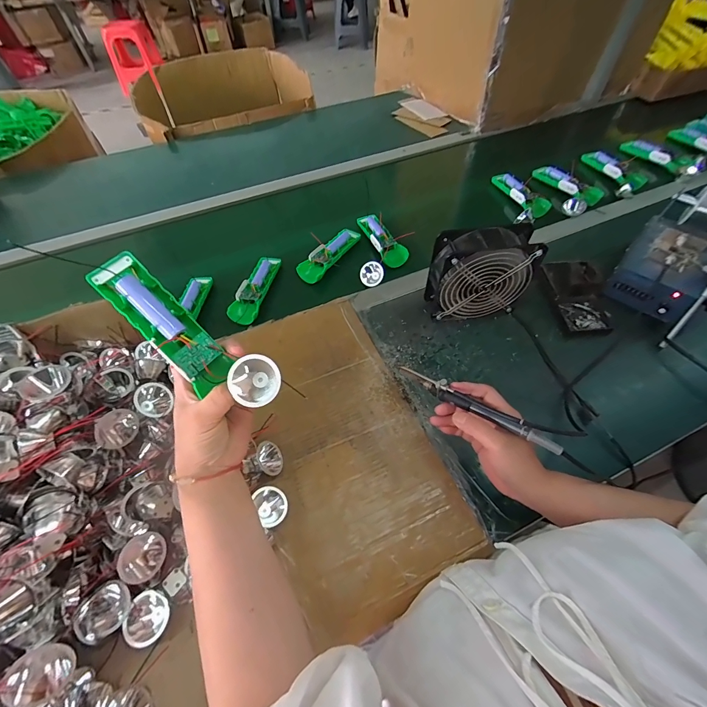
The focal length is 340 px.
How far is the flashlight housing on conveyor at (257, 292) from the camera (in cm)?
63.8
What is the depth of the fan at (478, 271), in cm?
56.2
